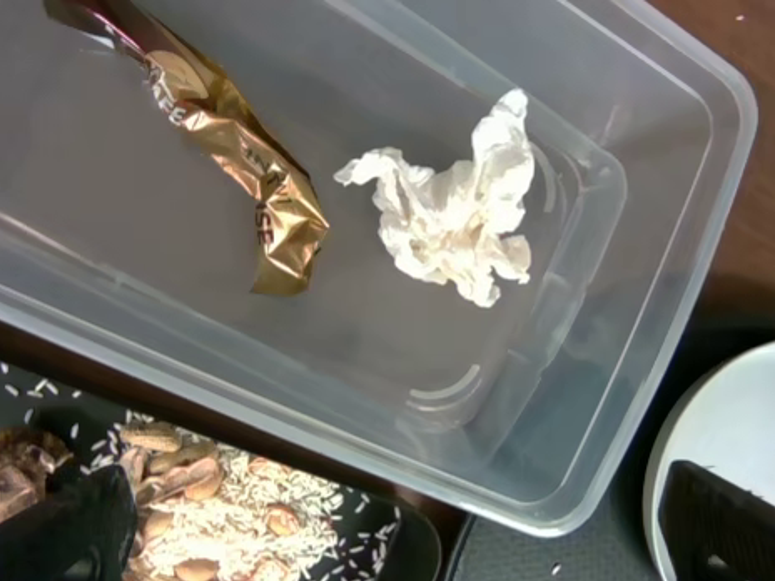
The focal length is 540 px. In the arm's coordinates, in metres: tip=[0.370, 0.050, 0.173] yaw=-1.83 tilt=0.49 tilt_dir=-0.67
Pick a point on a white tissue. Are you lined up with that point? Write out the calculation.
White tissue: at (451, 209)
Going straight down, the gripper lands at: (323, 365)
Error right in the picture ~ 0.053 m
Error up in the picture ~ 0.074 m
Picture right, in the arm's axes = (cos(yaw), sin(yaw)) = (cos(-1.83), sin(-1.83)) = (-0.256, -0.967)
Picture up, in the arm's axes = (-sin(yaw), cos(yaw)) = (0.967, -0.256)
Move = error right * picture right + error up * picture up = 0.053 * (-0.256, -0.967) + 0.074 * (0.967, -0.256) = (0.058, -0.070) m
Goal = tip + move = (0.370, 0.050) + (0.058, -0.070) = (0.428, -0.020) m
Length of the move = sqrt(0.058**2 + (-0.070)**2) = 0.091 m
Lined up (within 0.02 m)? 0.091 >= 0.02, so no
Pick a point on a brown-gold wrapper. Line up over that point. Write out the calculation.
Brown-gold wrapper: at (202, 102)
Going straight down, the gripper lands at: (323, 365)
Error right in the picture ~ -0.054 m
Error up in the picture ~ 0.116 m
Picture right, in the arm's axes = (cos(yaw), sin(yaw)) = (cos(-1.83), sin(-1.83)) = (-0.256, -0.967)
Picture up, in the arm's axes = (-sin(yaw), cos(yaw)) = (0.967, -0.256)
Move = error right * picture right + error up * picture up = -0.054 * (-0.256, -0.967) + 0.116 * (0.967, -0.256) = (0.126, 0.023) m
Goal = tip + move = (0.370, 0.050) + (0.126, 0.023) = (0.496, 0.073) m
Length of the move = sqrt(0.126**2 + 0.023**2) = 0.128 m
Lined up to begin with (within 0.02 m)? 0.128 >= 0.02, so no
